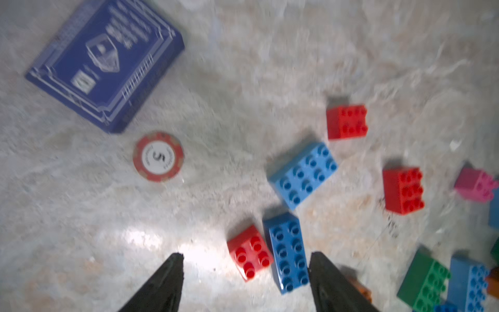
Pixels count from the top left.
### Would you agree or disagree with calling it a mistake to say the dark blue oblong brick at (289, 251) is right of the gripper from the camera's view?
Disagree.

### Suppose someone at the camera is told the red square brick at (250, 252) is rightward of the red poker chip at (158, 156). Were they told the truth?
Yes.

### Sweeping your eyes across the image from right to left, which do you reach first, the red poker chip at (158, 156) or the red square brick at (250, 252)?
The red square brick.

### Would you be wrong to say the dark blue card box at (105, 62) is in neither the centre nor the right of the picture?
No.

